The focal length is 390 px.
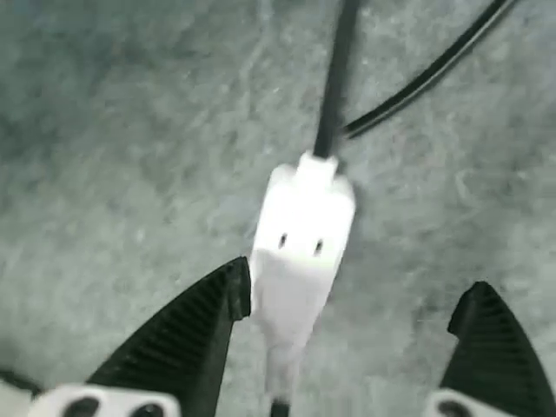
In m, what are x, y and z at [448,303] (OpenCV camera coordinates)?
(0.065, 0.038, 0.158)

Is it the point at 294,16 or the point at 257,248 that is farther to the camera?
the point at 257,248

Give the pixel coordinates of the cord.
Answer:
(334,79)

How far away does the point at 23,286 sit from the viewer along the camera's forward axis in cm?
17.4

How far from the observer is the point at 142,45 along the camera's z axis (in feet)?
0.389

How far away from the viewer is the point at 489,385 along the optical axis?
0.079 m

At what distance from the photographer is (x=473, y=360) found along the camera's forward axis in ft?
0.282

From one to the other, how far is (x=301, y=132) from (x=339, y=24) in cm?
3.3

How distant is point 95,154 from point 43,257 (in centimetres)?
5.9

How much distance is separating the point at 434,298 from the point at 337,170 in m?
0.069

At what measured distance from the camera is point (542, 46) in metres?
0.109

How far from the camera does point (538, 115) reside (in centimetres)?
11.8

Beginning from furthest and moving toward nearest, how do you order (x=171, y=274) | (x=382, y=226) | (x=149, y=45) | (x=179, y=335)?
(x=171, y=274), (x=382, y=226), (x=149, y=45), (x=179, y=335)

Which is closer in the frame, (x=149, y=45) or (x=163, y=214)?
(x=149, y=45)

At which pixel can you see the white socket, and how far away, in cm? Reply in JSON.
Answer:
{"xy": [303, 234], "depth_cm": 13.0}

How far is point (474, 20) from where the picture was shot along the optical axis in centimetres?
10.8

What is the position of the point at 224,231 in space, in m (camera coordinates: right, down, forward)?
(-0.024, 0.009, 0.150)

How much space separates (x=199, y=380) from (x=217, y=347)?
0.014 m

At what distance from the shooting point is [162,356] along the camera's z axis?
8.5 cm
